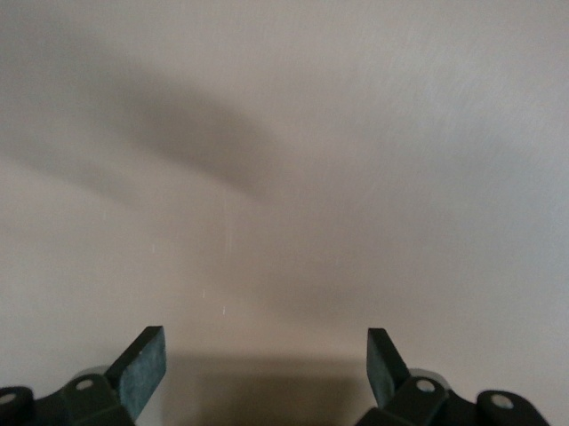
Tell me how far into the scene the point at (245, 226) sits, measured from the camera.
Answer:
25.9 cm
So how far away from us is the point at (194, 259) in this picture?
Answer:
27.2 cm
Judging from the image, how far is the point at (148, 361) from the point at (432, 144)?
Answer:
21.0 cm
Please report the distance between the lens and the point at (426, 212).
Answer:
26.1 cm
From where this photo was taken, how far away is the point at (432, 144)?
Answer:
23.2 cm
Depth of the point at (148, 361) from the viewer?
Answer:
13.3 cm
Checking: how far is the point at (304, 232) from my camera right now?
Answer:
26.4 cm
